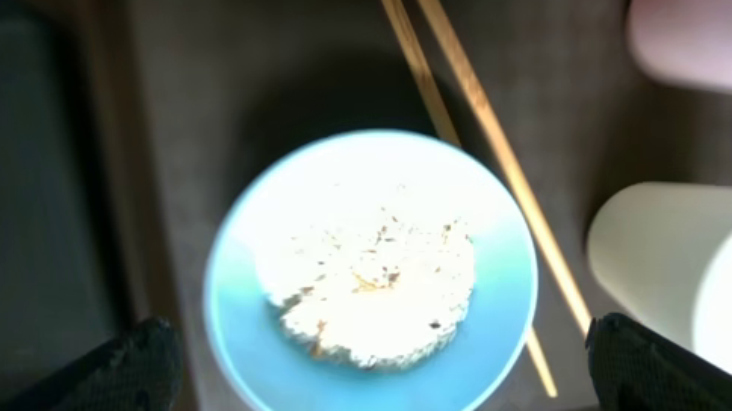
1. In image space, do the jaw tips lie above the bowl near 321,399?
Yes.
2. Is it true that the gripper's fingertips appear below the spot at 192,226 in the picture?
Yes.
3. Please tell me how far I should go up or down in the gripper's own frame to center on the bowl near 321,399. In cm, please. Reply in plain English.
The gripper-frame vertical offset from the gripper line to the bowl near 321,399 comes out to 9.8 cm down.
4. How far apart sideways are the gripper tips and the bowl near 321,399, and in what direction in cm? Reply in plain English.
To line the gripper up with the bowl near 321,399, it needs to move 2.3 cm left.
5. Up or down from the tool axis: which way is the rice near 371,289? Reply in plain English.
In the gripper's frame, the vertical direction toward the rice near 371,289 is down.
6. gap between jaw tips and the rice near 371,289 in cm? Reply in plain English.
The straight-line distance between the gripper tips and the rice near 371,289 is 12.7 cm.
